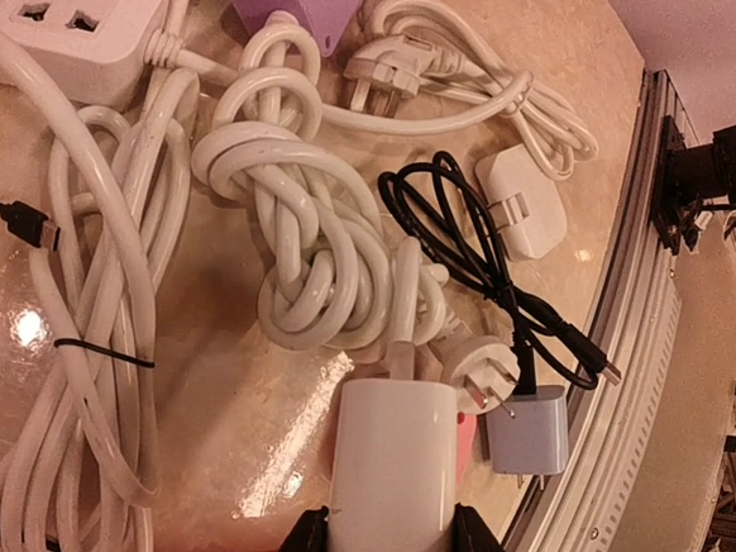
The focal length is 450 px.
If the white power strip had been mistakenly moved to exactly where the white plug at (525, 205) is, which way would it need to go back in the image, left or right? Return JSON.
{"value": "left"}
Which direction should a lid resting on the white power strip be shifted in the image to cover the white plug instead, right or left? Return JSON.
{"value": "right"}
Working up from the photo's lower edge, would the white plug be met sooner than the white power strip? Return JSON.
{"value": "yes"}
